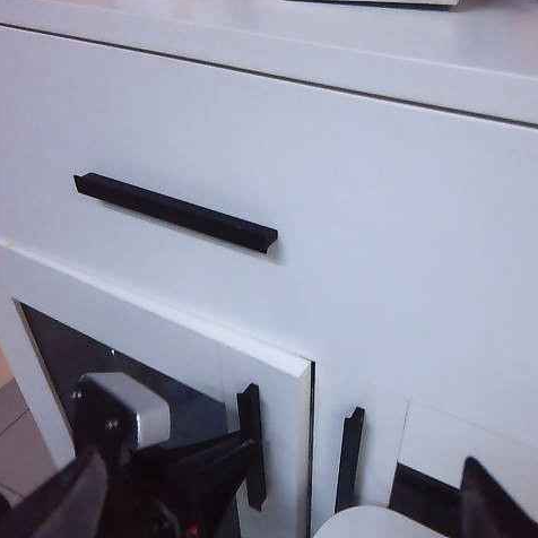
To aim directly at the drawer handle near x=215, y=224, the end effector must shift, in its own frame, down.
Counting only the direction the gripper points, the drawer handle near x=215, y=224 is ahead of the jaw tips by 21.1 centimeters.
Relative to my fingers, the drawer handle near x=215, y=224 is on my left.
